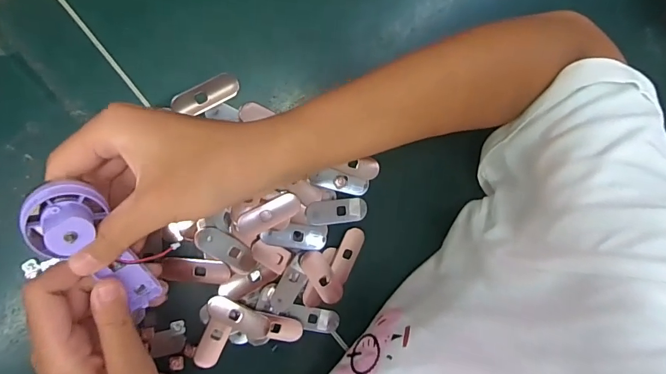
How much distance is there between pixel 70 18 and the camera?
28.8cm

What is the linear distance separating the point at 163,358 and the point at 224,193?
17.8 centimetres

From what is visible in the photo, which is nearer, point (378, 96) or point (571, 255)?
point (571, 255)

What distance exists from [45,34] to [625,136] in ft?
1.208

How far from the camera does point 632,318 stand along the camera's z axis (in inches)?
6.94

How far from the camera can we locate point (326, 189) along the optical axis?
331mm

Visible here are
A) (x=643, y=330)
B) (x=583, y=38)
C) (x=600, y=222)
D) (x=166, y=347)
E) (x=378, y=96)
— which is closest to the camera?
(x=643, y=330)

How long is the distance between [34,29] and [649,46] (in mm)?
486

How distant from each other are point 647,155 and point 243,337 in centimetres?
28.8

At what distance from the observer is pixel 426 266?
1.141 ft

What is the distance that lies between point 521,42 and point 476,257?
0.141 meters

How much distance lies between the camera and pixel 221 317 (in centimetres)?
32.0

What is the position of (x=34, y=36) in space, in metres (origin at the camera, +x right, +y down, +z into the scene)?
(-0.203, -0.102, 0.287)

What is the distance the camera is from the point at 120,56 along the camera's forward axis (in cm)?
29.5

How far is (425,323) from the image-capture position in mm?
287

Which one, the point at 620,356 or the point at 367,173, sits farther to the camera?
the point at 367,173

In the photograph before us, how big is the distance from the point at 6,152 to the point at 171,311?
0.519 ft

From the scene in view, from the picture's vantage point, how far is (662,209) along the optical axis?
0.648 ft

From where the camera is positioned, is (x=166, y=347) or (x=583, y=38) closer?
(x=583, y=38)

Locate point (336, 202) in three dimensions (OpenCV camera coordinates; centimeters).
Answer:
(0.2, 1.2, 33.1)

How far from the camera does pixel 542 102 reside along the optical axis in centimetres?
27.1

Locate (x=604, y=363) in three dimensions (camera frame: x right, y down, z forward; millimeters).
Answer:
(115, 75, 180)

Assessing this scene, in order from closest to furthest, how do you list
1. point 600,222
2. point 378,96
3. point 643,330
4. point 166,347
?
point 643,330 < point 600,222 < point 378,96 < point 166,347
